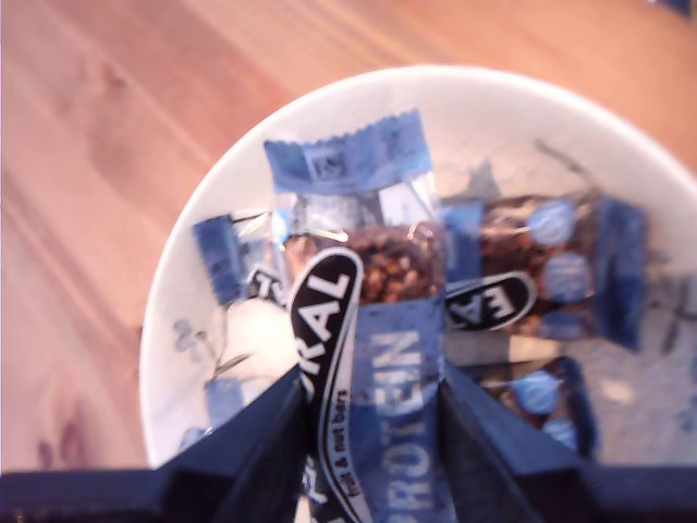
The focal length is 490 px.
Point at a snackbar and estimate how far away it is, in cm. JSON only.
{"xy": [377, 361], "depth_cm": 10.7}
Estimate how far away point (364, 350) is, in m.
0.106
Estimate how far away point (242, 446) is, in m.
0.087
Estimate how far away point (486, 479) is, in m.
0.088
